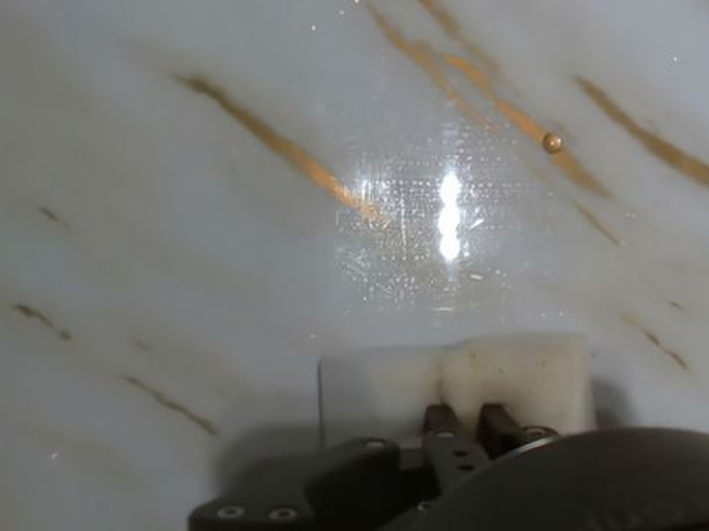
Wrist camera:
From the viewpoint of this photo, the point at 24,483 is 225 mm away.
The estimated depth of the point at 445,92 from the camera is 237 mm.
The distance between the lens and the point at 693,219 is 233 mm.
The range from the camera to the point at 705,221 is 233 mm.
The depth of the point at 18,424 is 227 mm.
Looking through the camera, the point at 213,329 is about 230 mm away.
